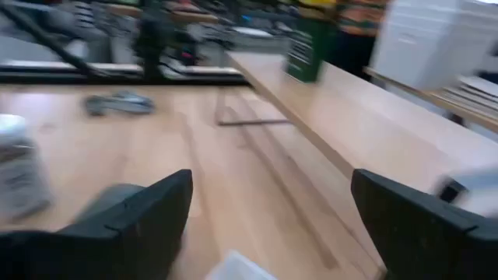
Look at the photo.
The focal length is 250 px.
In a straight line, how far is the jar from the fingertips? Answer: 28.9 centimeters in a straight line.
